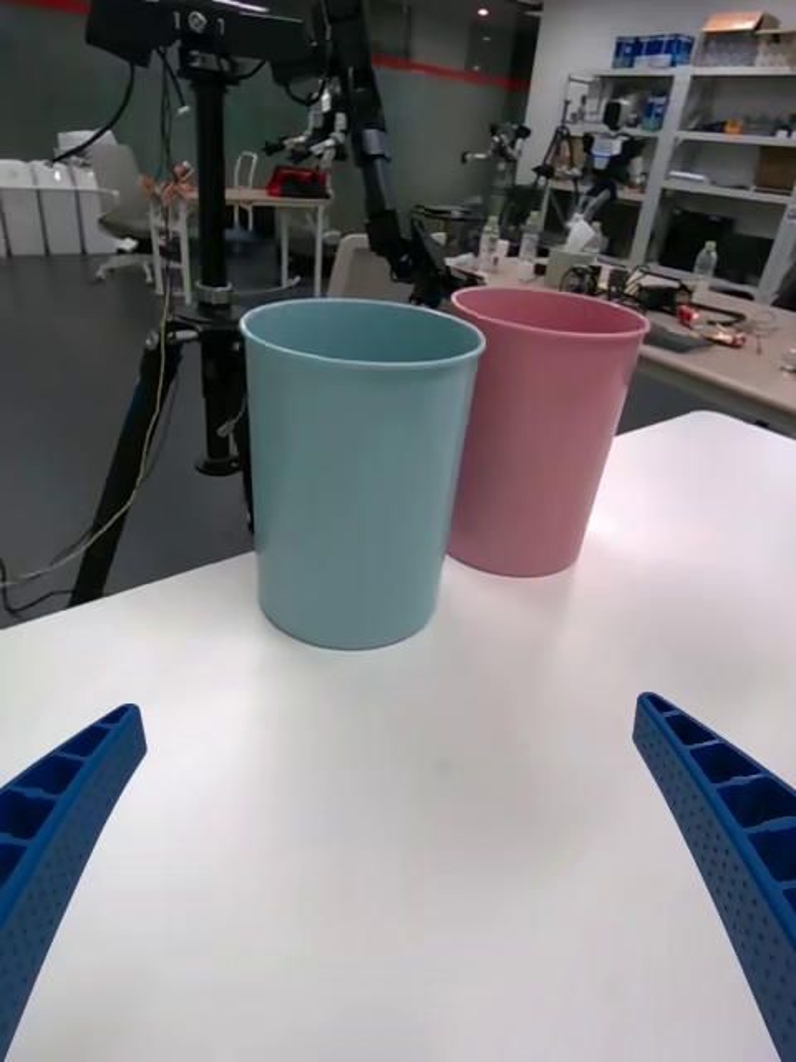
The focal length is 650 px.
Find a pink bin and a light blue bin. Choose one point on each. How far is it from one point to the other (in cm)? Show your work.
Pink bin: pixel (548, 400), depth: about 49.9 cm
Light blue bin: pixel (357, 437), depth: about 39.4 cm
Gap across the image: about 14.7 cm
Depth gap = 49.9 - 39.4 = 10.5 cm
Straight-line distance = sqrt(gap across the image^2 + depth gap^2) = sqrt(14.7^2 + 10.5^2) = 18.1 cm
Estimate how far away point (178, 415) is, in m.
3.08
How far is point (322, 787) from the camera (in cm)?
38.5
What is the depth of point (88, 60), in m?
5.40
